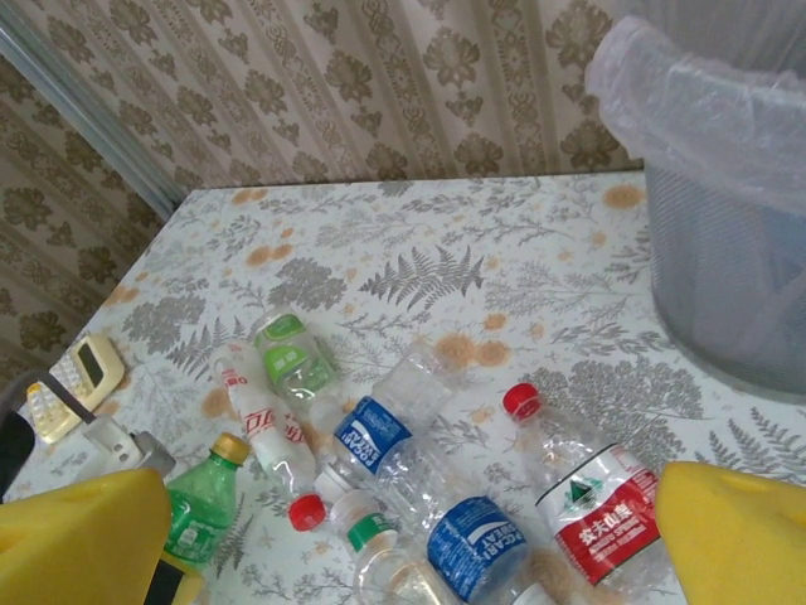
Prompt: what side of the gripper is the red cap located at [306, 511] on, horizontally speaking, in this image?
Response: Left.

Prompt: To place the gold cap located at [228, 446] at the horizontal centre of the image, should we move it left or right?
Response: Right.

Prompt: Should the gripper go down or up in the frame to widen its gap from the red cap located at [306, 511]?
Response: Up.

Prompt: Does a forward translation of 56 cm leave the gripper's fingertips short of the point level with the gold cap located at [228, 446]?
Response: No.

